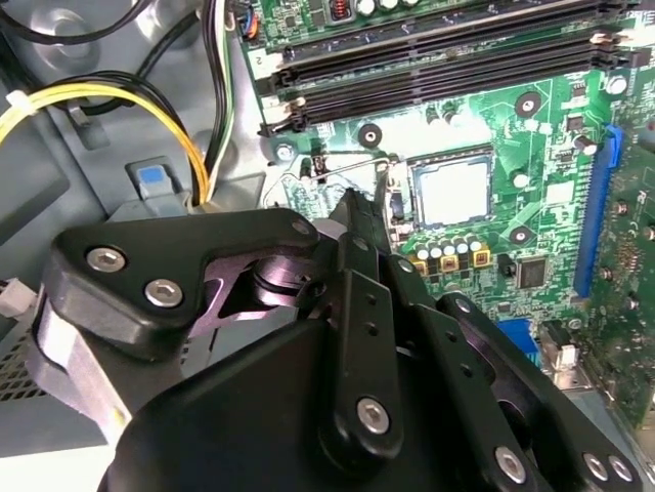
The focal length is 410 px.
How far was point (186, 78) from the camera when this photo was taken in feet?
0.638

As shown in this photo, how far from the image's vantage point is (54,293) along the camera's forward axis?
0.069 m

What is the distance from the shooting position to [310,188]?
21.6cm

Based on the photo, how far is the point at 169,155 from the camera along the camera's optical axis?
0.217 meters

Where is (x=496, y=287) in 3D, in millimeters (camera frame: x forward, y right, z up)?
(252, 106, -28)

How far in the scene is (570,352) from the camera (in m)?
0.248

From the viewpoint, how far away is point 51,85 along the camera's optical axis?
131mm

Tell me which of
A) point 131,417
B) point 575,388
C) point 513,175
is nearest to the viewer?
point 131,417

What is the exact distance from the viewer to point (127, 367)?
0.069 metres

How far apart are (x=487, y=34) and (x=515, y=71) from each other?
0.88 inches

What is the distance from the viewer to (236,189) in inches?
8.59

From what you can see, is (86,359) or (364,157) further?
(364,157)

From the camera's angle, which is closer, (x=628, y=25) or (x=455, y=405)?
(x=455, y=405)

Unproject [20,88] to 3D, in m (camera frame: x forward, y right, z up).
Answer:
(0.191, -0.146, 0.073)

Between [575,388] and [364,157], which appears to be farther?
[575,388]

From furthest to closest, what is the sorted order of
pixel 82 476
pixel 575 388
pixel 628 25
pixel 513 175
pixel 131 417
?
pixel 575 388, pixel 513 175, pixel 628 25, pixel 82 476, pixel 131 417

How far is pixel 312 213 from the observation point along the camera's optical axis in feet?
0.737

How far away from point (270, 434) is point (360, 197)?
11.8 centimetres

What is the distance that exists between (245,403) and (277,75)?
141 millimetres

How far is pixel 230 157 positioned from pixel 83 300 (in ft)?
0.519

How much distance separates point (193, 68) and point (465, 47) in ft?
0.409

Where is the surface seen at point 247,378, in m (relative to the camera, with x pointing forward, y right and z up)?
(0.069, -0.014, -0.023)

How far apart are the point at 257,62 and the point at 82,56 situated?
86 mm
